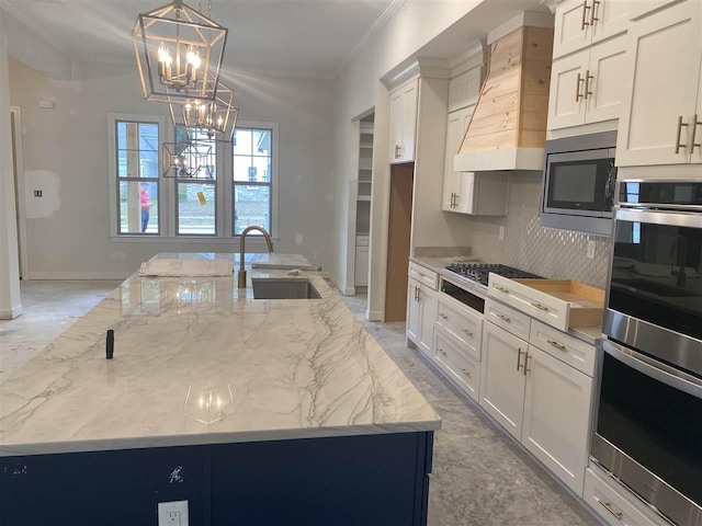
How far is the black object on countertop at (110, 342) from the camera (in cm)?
167.5
